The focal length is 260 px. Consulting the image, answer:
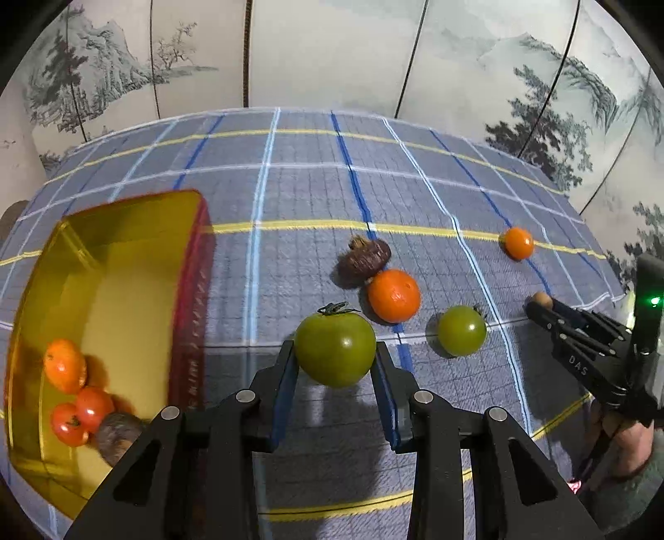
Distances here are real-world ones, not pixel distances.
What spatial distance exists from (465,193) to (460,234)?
0.330ft

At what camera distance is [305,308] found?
0.177 m

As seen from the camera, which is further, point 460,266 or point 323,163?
point 323,163

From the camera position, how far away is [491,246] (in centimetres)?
24.9

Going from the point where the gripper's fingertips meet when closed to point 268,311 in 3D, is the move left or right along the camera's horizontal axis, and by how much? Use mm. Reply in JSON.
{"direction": "left", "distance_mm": 44}

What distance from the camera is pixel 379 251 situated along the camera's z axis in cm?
17.0

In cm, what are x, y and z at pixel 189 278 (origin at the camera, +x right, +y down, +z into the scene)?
(-8.2, -0.1, 13.1)

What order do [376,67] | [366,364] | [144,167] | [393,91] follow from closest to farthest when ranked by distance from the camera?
[366,364]
[144,167]
[376,67]
[393,91]

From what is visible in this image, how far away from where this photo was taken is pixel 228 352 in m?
0.151

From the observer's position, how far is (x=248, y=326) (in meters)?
0.164

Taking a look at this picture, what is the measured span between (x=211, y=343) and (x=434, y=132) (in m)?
0.542

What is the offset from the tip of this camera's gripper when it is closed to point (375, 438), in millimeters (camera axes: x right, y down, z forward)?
(26, 61, 1)

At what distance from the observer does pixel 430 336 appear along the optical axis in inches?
6.94

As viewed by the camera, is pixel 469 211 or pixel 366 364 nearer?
pixel 366 364

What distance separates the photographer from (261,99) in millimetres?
636

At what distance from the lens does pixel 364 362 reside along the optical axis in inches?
4.13

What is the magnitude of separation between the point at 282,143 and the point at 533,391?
1.339 feet

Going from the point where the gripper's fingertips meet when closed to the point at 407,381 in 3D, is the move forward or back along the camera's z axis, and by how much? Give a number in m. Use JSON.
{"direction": "back", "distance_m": 0.046}

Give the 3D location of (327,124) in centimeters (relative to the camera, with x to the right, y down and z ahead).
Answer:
(-0.8, -26.1, 37.1)

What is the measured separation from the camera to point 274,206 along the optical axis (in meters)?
0.233

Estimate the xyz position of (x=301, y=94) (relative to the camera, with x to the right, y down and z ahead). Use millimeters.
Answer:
(-96, -582, 639)

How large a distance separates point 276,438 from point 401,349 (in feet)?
0.400

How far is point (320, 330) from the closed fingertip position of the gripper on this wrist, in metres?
0.029

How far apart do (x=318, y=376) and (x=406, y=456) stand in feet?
0.283

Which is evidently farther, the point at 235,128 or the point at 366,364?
the point at 235,128

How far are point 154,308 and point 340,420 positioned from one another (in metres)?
0.154

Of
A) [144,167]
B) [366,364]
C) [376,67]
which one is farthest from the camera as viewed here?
[376,67]
